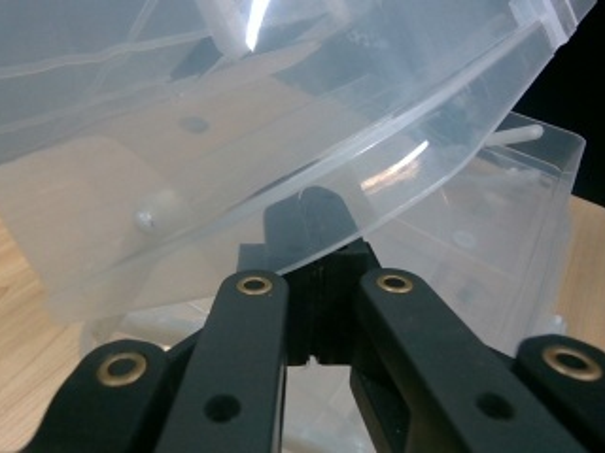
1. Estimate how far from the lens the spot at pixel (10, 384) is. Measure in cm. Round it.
approximately 26 cm
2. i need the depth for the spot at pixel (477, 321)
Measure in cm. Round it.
approximately 36 cm
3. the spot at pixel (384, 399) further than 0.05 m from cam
yep
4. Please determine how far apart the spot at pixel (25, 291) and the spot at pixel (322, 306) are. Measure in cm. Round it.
approximately 32 cm
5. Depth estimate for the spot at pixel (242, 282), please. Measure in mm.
approximately 79 mm
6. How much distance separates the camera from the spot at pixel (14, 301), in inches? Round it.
approximately 12 in
